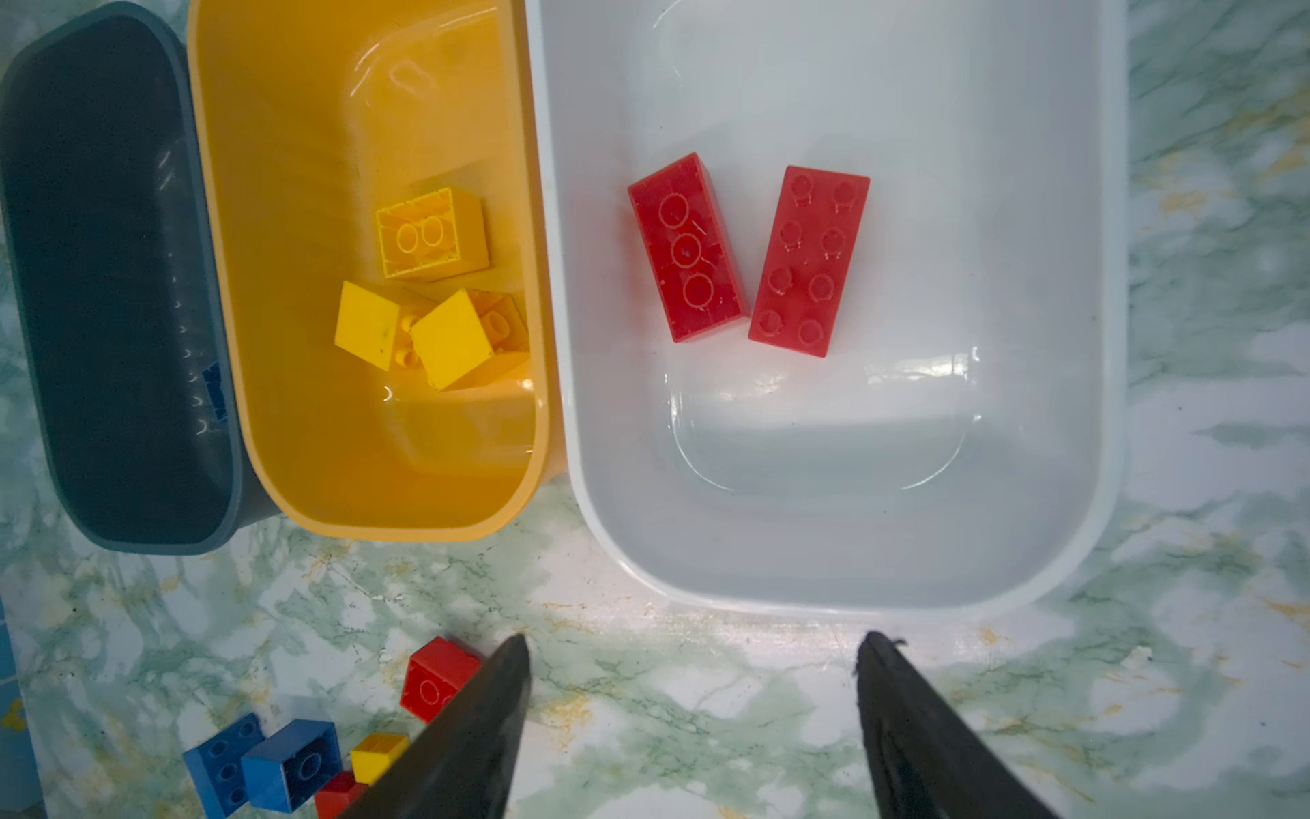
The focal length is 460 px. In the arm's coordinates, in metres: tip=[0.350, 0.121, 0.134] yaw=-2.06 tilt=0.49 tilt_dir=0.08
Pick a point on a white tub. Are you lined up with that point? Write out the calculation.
White tub: pixel (922, 539)
Spot straight below the gripper: (755, 504)
Gap right in the image ~ 0.065 m
Gap up in the image ~ -0.004 m
Image right, in the arm's axes = (cos(yaw), sin(yaw)) = (cos(-2.06), sin(-2.06)) = (-0.470, -0.883)
Image up, in the arm's axes = (-sin(yaw), cos(yaw)) = (0.883, -0.470)
Move = gap right * image right + gap up * image up = 0.065 * (-0.470, -0.883) + (-0.004) * (0.883, -0.470) = (-0.034, -0.056) m
New position = tip + move = (0.350, 0.121) + (-0.034, -0.056) = (0.316, 0.065) m
Distance to move = sqrt((-0.034)**2 + (-0.056)**2) = 0.066 m
Lined up (within 0.02 m)? 0.066 >= 0.02, so no
